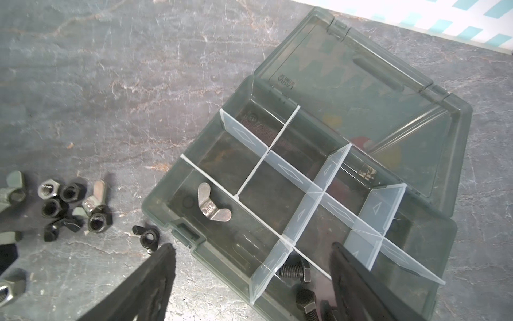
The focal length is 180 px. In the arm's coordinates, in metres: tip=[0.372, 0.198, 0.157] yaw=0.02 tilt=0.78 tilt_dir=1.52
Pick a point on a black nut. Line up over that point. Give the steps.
Black nut: at (100, 220)
Spot straight below the gripper: (245, 234)
Offset right in the image: about -0.181 m
Offset up in the image: about 0.015 m
Image right, in the arm's axes = (cos(yaw), sin(yaw)) = (cos(0.02), sin(0.02)) = (1.000, 0.020)
Image up, in the arm's axes = (-sin(yaw), cos(yaw)) = (-0.020, 1.000)
Move = offset right * image right + offset up * image up = -0.181 * (1.000, 0.020) + 0.015 * (-0.020, 1.000) = (-0.181, 0.011) m
Goal = tip + move = (0.372, 0.198) + (-0.181, 0.011) = (0.191, 0.209) m
Distance to move = sqrt((-0.181)^2 + 0.011^2) = 0.181 m
Lined up before moving (within 0.02 m)? 0.181 >= 0.02, so no
